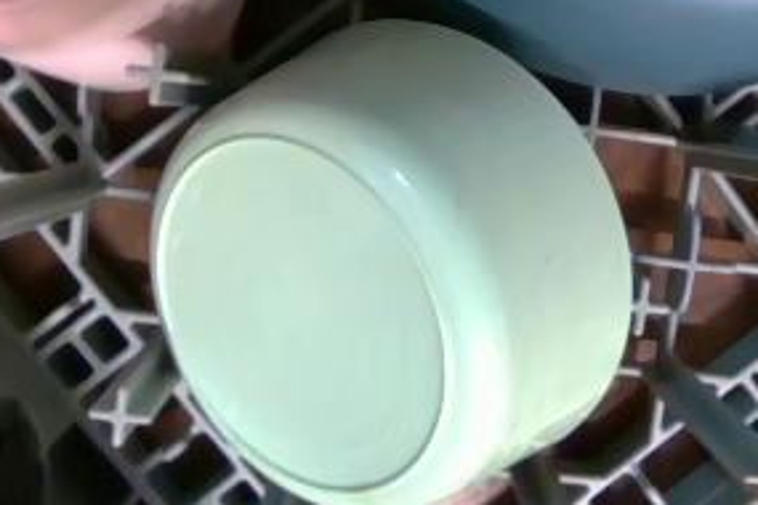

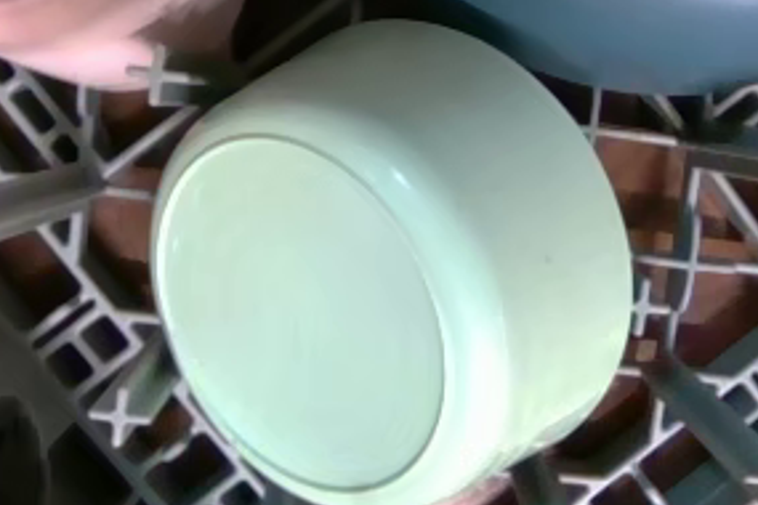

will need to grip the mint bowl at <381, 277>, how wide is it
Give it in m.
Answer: 0.108 meters
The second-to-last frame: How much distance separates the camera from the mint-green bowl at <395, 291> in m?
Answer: 0.171 meters
